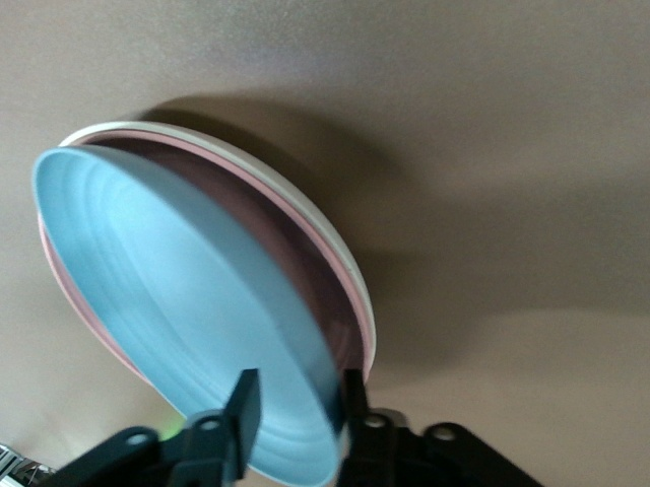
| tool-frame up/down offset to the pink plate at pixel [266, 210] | Up: 74 mm |
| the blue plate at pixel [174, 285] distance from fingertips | 96 mm |
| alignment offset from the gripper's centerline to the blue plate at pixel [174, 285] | Left: 72 mm, up: 32 mm |
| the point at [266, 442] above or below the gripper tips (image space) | Below |
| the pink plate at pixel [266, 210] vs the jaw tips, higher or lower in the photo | Higher |
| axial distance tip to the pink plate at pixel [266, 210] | 10 mm |
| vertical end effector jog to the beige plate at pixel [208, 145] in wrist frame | Up: 98 mm |
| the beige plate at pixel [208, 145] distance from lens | 145 mm |
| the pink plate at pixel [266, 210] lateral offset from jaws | Left: 15 mm |
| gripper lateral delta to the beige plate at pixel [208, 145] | Left: 33 mm |
